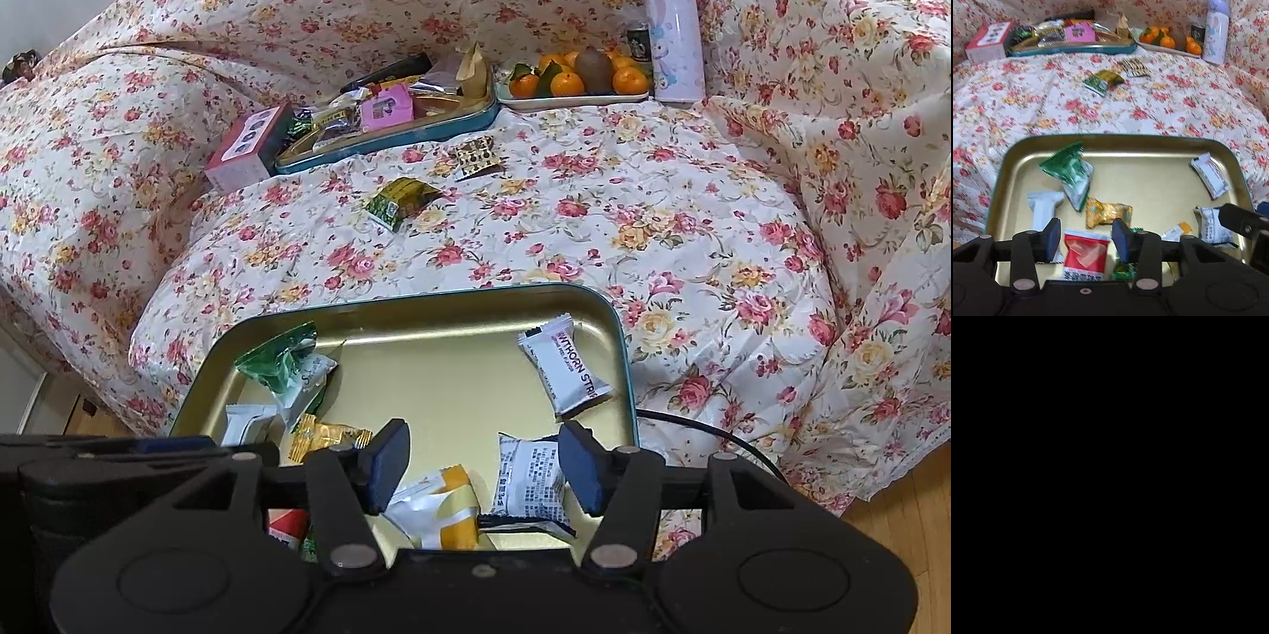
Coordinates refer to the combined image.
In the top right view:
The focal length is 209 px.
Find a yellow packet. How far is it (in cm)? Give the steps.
Position in the image: (1107, 212)
Edges: (1084, 211), (1131, 221)
Apparent size = √((1131 - 1084)² + (221 - 211)²) = 48 px
Actual size ≈ 5.3 cm
Depth = focal length × actual size / apparent size = 209 × 5.3 / 48 = 23.1 cm
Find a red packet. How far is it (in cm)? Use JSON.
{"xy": [1086, 250], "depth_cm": 20.0}
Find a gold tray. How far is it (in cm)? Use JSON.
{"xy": [1140, 148], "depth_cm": 27.1}
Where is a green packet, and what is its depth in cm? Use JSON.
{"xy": [1068, 166], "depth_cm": 23.9}
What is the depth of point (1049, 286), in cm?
6.0
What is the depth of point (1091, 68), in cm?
38.8
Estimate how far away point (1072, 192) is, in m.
0.23
